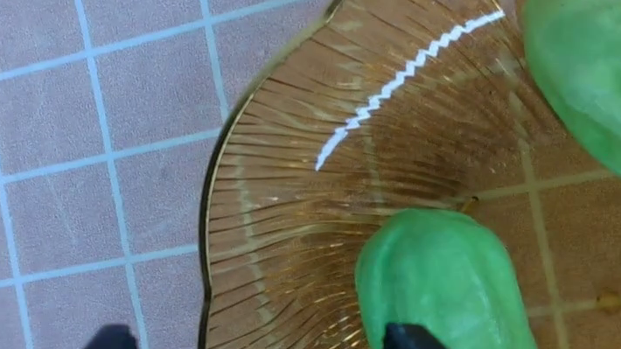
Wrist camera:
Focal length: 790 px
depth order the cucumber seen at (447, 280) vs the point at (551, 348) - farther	point at (551, 348)
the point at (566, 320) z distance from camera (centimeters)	25.4
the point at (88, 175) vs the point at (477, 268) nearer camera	point at (477, 268)
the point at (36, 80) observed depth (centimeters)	29.6
